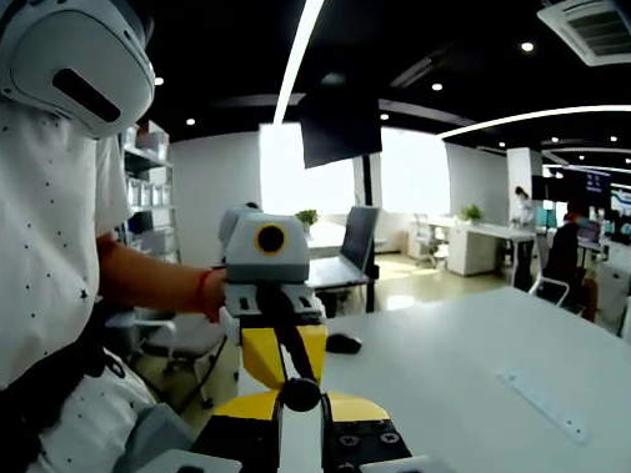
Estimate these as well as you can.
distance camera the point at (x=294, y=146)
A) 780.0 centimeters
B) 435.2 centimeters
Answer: B
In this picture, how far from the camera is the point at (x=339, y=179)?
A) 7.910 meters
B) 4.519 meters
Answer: B
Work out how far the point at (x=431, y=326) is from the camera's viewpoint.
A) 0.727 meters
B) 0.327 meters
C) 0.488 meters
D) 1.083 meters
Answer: A
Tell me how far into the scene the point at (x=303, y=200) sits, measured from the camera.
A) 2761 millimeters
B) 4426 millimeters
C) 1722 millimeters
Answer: B
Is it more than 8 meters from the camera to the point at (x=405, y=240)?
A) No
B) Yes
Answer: A
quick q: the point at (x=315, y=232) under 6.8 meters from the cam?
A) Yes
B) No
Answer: A
